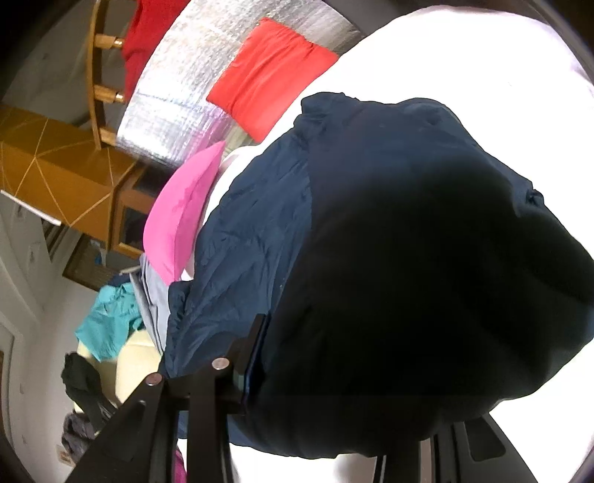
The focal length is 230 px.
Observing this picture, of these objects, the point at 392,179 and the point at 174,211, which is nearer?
the point at 392,179

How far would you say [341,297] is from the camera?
0.285 feet

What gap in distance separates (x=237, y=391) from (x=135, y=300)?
2.983 feet

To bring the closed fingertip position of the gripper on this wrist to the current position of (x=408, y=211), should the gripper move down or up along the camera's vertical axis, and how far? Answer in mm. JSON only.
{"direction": "up", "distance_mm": 58}

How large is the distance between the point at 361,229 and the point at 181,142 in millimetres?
1060

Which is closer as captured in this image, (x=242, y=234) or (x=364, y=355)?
(x=364, y=355)

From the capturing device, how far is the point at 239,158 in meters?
0.585

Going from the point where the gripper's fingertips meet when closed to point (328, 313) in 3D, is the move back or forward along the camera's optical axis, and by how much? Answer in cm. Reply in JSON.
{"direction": "back", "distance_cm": 4.5}

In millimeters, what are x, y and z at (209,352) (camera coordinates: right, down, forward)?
(-79, 78, 175)

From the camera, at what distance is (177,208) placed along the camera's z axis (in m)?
0.517

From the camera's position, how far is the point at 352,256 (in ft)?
0.313

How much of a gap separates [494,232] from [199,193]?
61.3 cm

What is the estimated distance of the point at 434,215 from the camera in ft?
0.283

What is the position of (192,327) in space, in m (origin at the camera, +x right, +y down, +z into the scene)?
(-0.120, 0.073, 0.225)

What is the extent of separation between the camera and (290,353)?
0.080 meters

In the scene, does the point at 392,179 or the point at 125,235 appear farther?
the point at 125,235

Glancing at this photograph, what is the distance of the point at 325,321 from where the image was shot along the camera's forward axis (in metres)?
0.082

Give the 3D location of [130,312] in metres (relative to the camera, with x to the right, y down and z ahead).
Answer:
(-0.664, 0.200, 0.693)

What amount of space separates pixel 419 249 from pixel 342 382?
6.0cm

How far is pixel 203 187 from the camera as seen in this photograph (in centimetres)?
54.7

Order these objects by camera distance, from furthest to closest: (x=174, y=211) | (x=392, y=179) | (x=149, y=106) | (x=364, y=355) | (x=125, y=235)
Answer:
(x=125, y=235) > (x=149, y=106) > (x=174, y=211) > (x=392, y=179) > (x=364, y=355)

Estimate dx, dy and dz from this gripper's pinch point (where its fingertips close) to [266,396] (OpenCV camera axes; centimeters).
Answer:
(-1.4, 1.3, -5.6)

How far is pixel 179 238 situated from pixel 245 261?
0.449 metres

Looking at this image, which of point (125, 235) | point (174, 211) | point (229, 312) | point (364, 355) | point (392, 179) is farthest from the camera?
point (125, 235)

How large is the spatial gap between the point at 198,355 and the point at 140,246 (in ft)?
3.773

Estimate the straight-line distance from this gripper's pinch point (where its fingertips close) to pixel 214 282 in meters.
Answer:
0.123

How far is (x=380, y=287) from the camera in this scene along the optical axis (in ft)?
0.274
